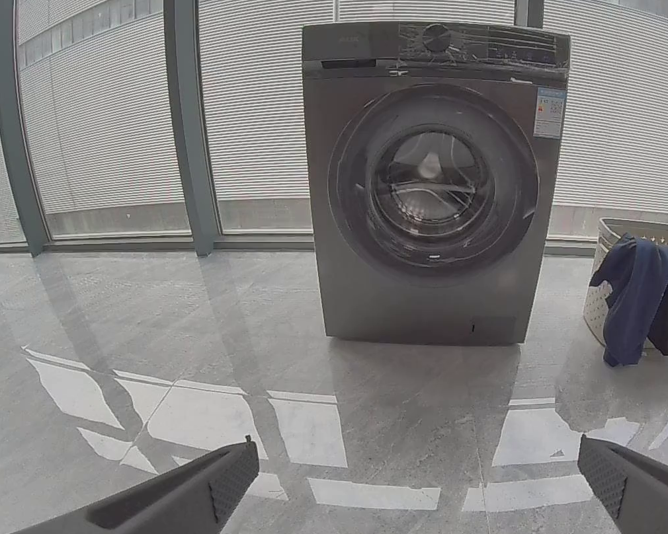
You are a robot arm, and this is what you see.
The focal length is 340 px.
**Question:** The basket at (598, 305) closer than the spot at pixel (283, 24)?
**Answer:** Yes.

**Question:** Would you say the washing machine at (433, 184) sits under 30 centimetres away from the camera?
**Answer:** No.

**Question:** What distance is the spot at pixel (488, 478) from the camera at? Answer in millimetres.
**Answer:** About 564 millimetres.

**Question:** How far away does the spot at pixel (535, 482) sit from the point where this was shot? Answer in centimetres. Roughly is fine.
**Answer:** About 53 centimetres.

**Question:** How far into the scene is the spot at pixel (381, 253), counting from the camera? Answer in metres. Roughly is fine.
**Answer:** About 0.83 metres.

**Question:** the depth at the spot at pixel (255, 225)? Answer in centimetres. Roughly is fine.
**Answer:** About 177 centimetres.

